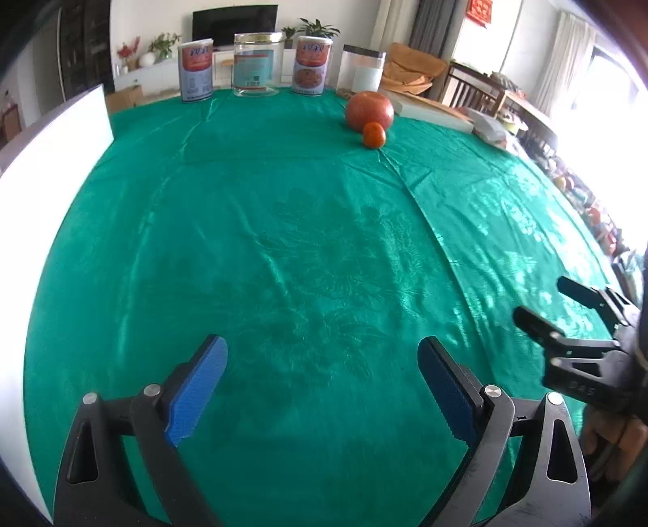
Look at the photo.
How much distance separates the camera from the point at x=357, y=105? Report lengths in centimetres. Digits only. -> 27.4
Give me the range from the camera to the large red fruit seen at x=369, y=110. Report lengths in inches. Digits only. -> 10.6
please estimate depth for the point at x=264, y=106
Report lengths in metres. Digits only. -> 0.330
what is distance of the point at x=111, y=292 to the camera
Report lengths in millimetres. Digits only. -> 127
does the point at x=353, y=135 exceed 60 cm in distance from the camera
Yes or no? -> no
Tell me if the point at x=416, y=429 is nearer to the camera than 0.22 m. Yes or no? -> yes
